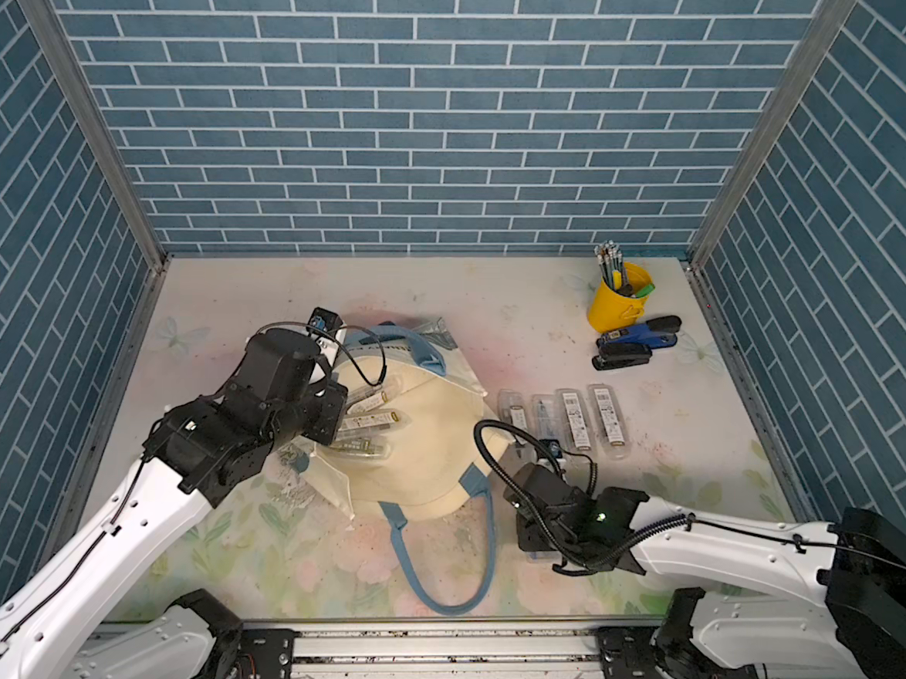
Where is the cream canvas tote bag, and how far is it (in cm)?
(448, 451), 92.3 cm
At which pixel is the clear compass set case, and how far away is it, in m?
(512, 405), 0.993 m
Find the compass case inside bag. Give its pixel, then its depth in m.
(353, 423), 0.933 m
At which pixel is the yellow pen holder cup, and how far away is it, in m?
(610, 311), 1.046 m
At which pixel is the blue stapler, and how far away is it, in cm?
(663, 329), 107.6 cm
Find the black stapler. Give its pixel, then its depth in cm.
(611, 354), 103.5 cm
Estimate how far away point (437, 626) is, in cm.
78.1
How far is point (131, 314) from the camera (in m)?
1.197
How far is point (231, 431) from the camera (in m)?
0.491
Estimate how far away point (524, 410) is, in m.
0.983
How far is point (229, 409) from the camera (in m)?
0.538
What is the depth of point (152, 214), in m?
1.199
